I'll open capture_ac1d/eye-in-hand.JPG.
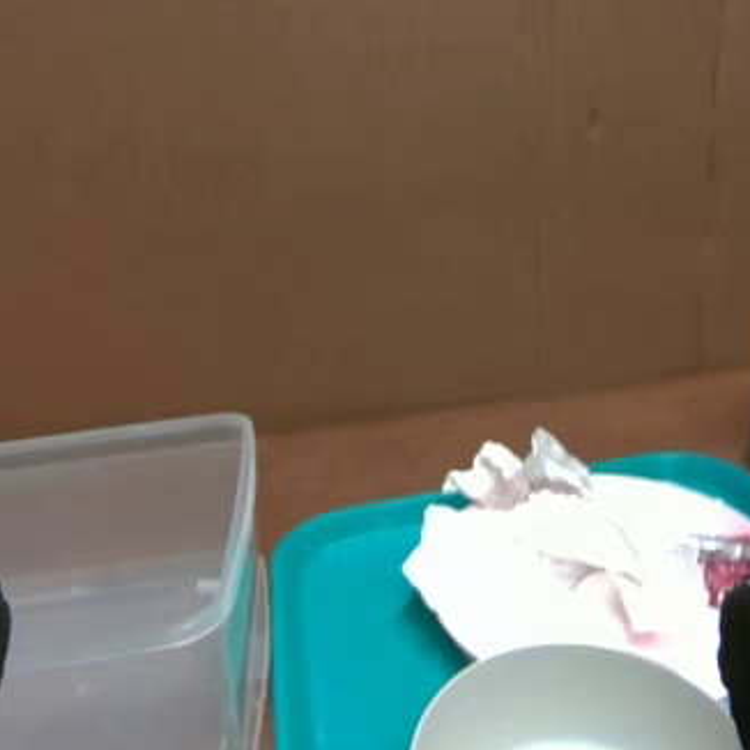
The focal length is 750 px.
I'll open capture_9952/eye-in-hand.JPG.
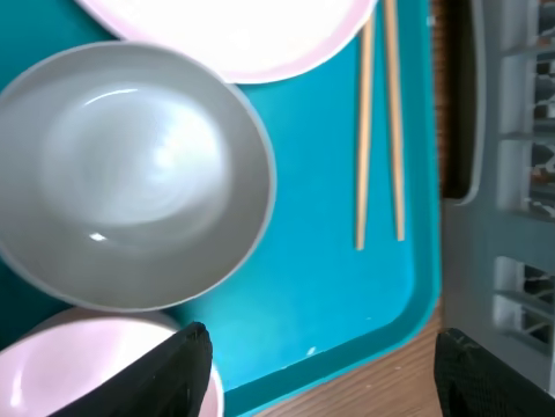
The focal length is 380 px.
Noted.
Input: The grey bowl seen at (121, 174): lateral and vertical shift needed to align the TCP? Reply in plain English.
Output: To face the grey bowl seen at (121, 174) head-on, the hand should translate 4.3 inches to the left and 0.0 inches up.
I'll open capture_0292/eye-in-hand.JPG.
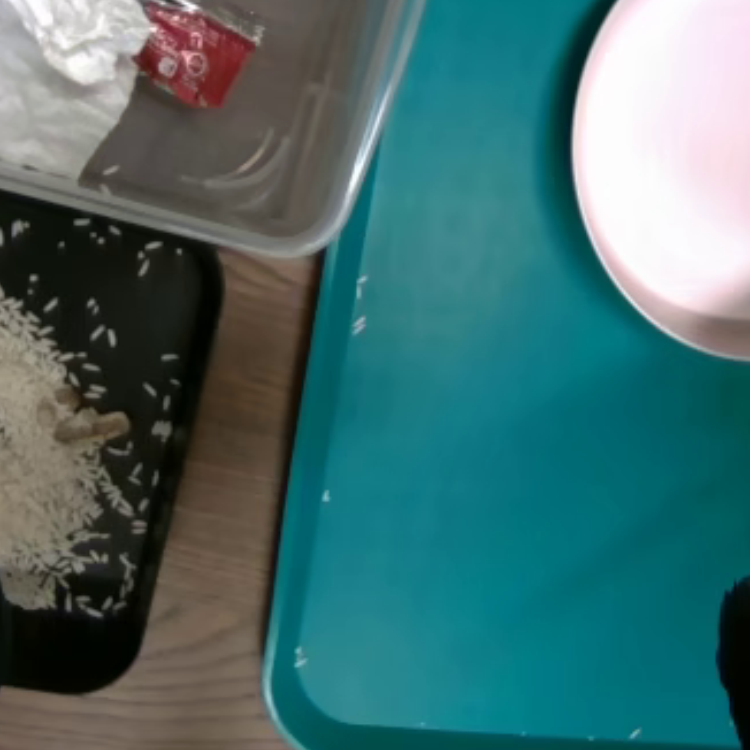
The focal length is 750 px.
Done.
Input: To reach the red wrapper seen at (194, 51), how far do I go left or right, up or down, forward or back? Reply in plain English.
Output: Relative to the gripper's fingertips, the red wrapper seen at (194, 51) is positioned 2.4 inches to the left, 1.9 inches up and 8.2 inches forward.
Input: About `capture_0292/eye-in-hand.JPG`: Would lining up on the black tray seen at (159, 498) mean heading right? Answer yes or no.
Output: No
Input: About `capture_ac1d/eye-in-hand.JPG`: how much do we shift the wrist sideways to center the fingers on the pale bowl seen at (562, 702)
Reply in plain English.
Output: The lateral shift required before the jaws line up with the pale bowl seen at (562, 702) is 3.1 inches to the right.
